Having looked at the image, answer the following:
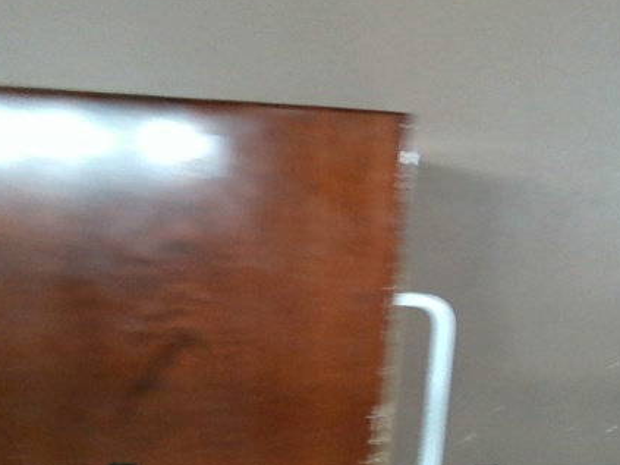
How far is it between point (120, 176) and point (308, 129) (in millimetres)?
94

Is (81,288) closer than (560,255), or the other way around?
(81,288)

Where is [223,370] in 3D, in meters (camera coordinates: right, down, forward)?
(-0.043, 0.068, 0.279)

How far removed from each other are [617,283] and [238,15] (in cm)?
38.5

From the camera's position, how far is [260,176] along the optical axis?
10.79 inches

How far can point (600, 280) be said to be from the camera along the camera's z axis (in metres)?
0.457

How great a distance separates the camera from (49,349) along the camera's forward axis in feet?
0.953

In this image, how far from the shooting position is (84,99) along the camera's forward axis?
0.285m

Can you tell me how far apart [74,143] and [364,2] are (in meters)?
0.284

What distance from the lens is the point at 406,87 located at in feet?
1.547

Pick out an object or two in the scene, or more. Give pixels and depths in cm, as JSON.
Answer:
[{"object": "box", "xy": [147, 364], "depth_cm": 28.4}]

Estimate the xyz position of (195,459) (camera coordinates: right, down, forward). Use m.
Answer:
(-0.058, 0.116, 0.283)

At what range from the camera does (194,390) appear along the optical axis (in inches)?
11.09

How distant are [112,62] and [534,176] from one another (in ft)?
1.201

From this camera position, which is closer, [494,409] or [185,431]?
[185,431]

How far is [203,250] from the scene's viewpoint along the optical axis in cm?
27.9

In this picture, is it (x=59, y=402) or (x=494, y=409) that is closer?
(x=59, y=402)

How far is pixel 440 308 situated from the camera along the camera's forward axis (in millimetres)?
474
